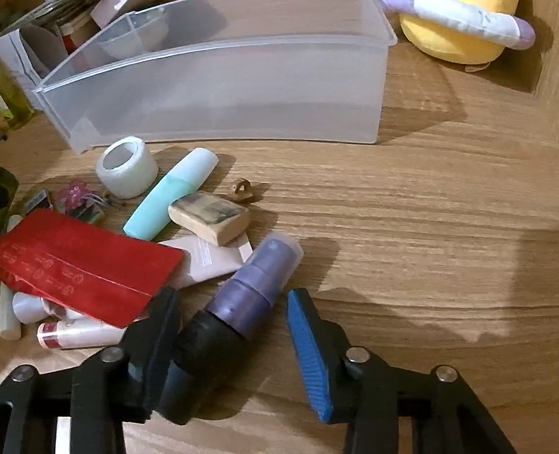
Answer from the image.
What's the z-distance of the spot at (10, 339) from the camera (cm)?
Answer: 12.3 cm, roughly.
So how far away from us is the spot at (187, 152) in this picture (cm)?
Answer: It's roughly 20.6 cm from the lens.
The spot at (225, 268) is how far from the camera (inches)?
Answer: Approximately 5.5 in.
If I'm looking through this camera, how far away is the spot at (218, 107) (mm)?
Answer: Its depth is about 180 mm.
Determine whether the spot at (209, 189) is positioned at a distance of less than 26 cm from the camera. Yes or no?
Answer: yes
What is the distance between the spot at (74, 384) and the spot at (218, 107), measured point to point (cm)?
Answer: Estimated: 17.0 cm.
